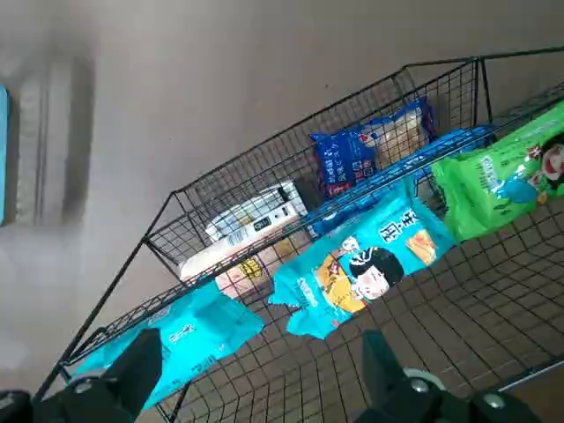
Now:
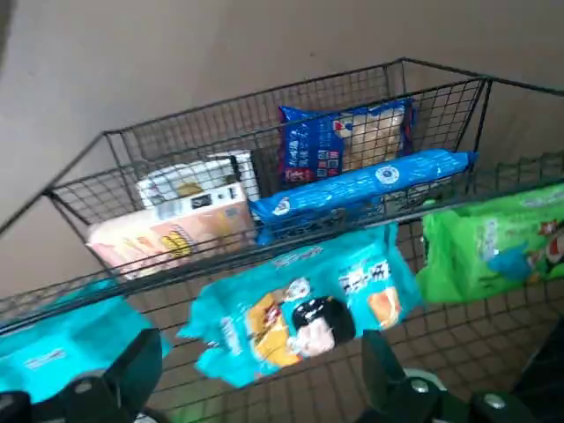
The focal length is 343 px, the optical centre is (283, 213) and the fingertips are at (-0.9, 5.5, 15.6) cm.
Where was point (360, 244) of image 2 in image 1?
[387, 202]
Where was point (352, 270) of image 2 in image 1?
[387, 223]
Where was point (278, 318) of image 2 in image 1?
[340, 270]
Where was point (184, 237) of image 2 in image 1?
[255, 259]
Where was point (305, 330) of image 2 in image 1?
[362, 277]
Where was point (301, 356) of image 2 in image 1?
[366, 301]
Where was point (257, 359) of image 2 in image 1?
[332, 307]
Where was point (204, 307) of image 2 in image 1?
[283, 276]
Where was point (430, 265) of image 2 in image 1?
[452, 209]
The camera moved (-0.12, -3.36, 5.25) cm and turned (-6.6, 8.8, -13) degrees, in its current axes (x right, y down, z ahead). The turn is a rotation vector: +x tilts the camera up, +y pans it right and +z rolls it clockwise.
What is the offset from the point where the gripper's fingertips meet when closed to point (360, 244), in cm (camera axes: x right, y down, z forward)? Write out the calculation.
Same point in image 1: (387, 202)
Lens distortion: small
With the camera's turn undone = (387, 202) rotated by (6.6, -8.8, 13) degrees = (337, 181)
Parallax in y = 181 − 244 = -63 px
Pixels from centre = 181 − 213 = -32 px
Depth = (focal length × move down − pixels from centre × move ahead) ÷ parallax = (343 × (-3.36) − (-32) × 5.25) ÷ (-63) = (-1152.48 − (-168)) ÷ (-63) = -984.48 ÷ (-63) = 15.6 cm
Right of the camera = (x − centre x) × depth ÷ focal length = (360 − 283) × 15.6 ÷ 343 = 3.5 cm
Down from the camera = (y − centre y) × depth ÷ focal length = (244 − 213) × 15.6 ÷ 343 = 1.4 cm
Offset = (right, down, depth) − fingertips = (3.5, 1.4, 15.6) − (-0.9, 5.5, 15.6) = (4.4, -4.1, 0.0) cm
Between the fingers? no
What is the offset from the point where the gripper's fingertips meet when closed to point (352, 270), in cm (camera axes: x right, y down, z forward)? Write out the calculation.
Same point in image 1: (387, 223)
Lens distortion: small
With the camera's turn undone = (387, 223) rotated by (6.6, -8.8, 13) degrees = (332, 201)
Parallax in y = 201 − 270 = -69 px
Pixels from centre = 201 − 213 = -12 px
Depth = (focal length × move down − pixels from centre × move ahead) ÷ parallax = (343 × (-3.36) − (-12) × 5.25) ÷ (-69) = (-1152.48 − (-63)) ÷ (-69) = -1089.48 ÷ (-69) = 15.8 cm
Right of the camera = (x − centre x) × depth ÷ focal length = (352 − 283) × 15.8 ÷ 343 = 3.2 cm
Down from the camera = (y − centre y) × depth ÷ focal length = (270 − 213) × 15.8 ÷ 343 = 2.6 cm
Offset = (right, down, depth) − fingertips = (3.2, 2.6, 15.8) − (-0.9, 5.5, 15.6) = (4.1, -2.9, 0.2) cm
Between the fingers? no
